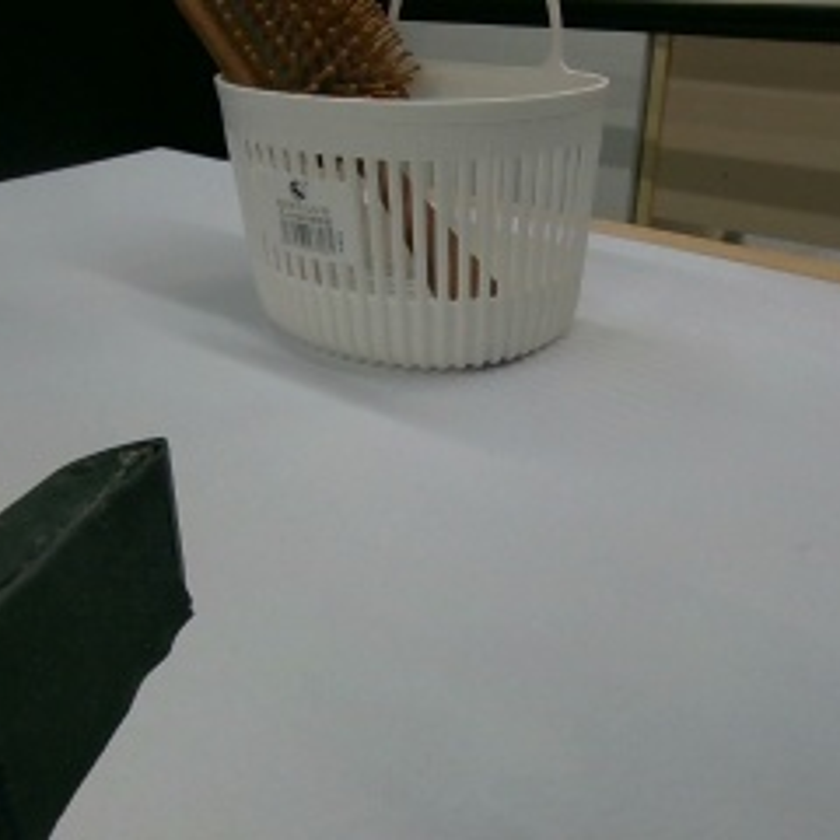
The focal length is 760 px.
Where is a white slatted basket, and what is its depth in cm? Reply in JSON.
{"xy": [418, 225], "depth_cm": 26.7}
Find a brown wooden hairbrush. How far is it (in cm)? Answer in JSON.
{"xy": [302, 43], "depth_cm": 30.4}
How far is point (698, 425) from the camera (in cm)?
26.8
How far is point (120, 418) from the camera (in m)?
0.272
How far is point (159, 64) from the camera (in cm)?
95.1
